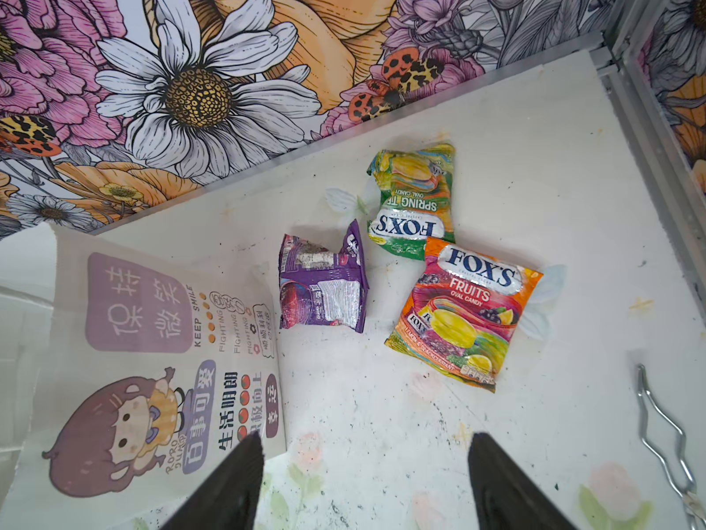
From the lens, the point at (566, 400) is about 30 centimetres away.
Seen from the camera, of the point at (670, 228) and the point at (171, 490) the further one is the point at (670, 228).
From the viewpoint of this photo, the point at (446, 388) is 34 centimetres away.
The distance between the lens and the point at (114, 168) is 53 centimetres.
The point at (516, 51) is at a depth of 43 centimetres.
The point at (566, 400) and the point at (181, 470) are 38 centimetres apart.
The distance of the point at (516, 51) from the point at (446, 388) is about 45 centimetres.
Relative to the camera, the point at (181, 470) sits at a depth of 26 centimetres.
